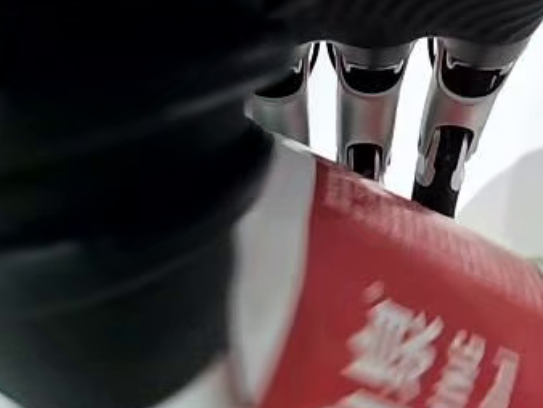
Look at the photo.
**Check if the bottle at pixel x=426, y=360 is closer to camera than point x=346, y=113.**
Yep

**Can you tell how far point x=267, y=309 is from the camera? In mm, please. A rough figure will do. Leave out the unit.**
69

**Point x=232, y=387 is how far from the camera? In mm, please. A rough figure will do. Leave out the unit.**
70

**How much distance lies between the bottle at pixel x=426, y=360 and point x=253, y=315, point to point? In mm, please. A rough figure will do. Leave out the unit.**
29

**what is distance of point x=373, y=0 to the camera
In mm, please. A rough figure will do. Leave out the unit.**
72

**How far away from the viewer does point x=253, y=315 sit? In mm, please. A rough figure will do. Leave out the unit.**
69

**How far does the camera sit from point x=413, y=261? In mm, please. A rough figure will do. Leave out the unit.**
78

